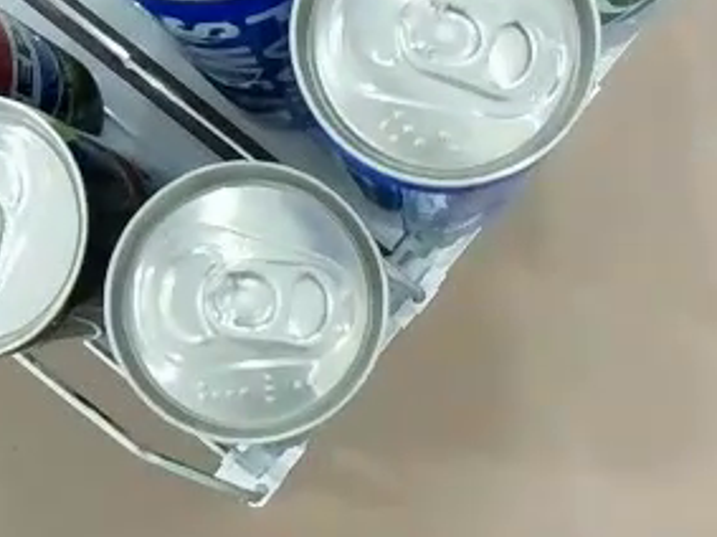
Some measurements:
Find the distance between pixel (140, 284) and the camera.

17 centimetres.

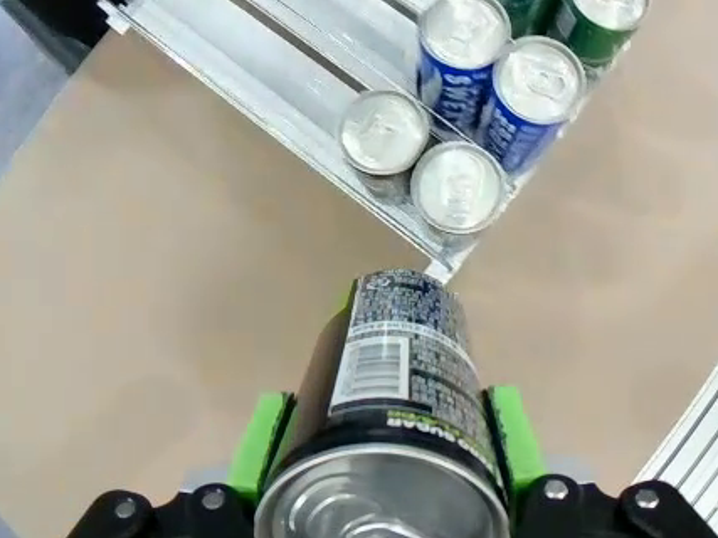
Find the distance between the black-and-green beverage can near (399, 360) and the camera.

13 centimetres.

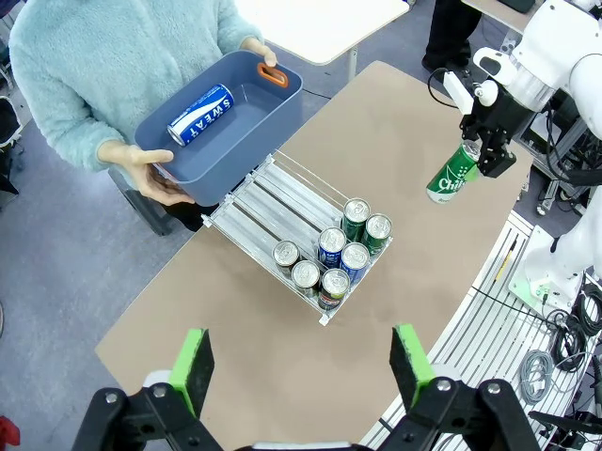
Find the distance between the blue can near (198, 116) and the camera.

59 centimetres.

